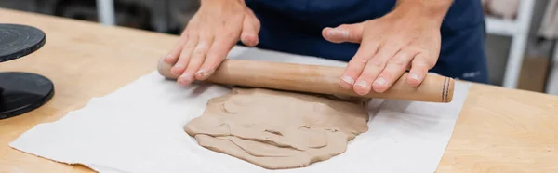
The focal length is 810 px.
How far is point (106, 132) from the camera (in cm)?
109.7
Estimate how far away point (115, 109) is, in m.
1.17
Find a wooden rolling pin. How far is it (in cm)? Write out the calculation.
Position in the image: (317, 81)
Endpoints: (158, 67), (451, 92)
Span in the image = sqrt((451 - 158)**2 + (92 - 67)**2) = 294 px
Physical span ~ 42.2 cm
Distance = focal length * physical span / span in the image = 810 * 42.2 / 294 = 116.3 cm
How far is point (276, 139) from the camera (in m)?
1.06
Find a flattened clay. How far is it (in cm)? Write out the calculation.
Position in the image: (277, 127)
Endpoints: (184, 127), (366, 127)
Span in the image = 366 - 184 = 182 px
Physical span ~ 24.7 cm
Distance = focal length * physical span / span in the image = 810 * 24.7 / 182 = 109.9 cm
